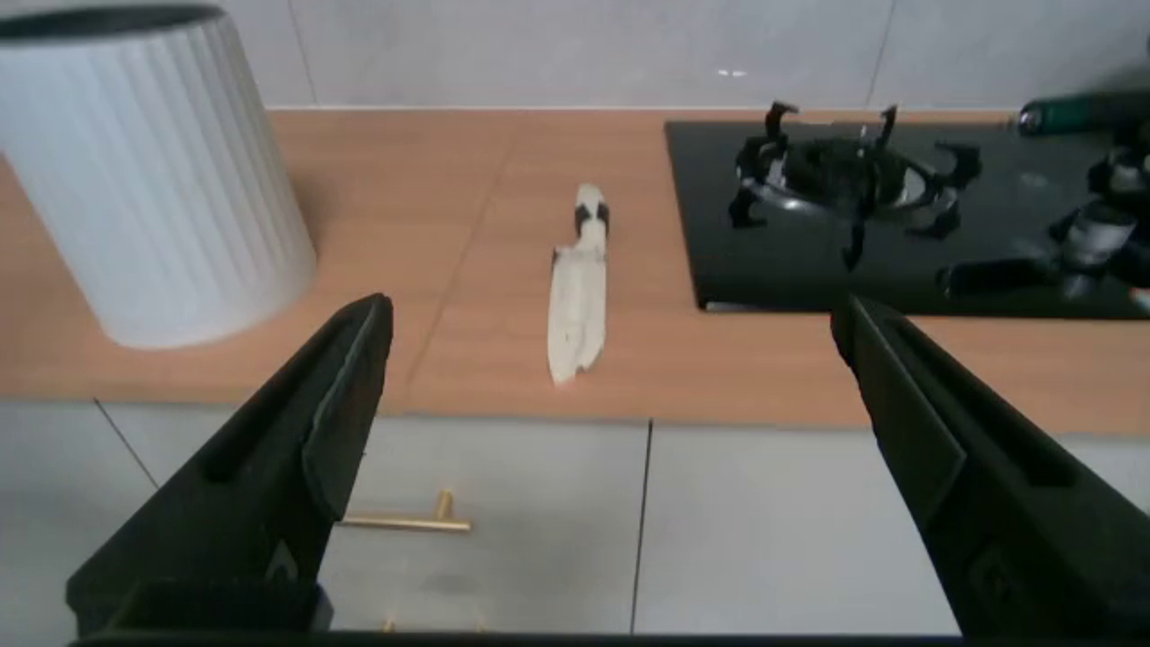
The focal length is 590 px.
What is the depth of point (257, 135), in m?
0.419
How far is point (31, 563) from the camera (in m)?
0.609
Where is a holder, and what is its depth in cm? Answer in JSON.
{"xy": [153, 171], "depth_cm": 35.7}
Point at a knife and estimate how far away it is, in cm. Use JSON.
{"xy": [579, 302], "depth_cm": 39.6}
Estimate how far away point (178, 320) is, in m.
0.401
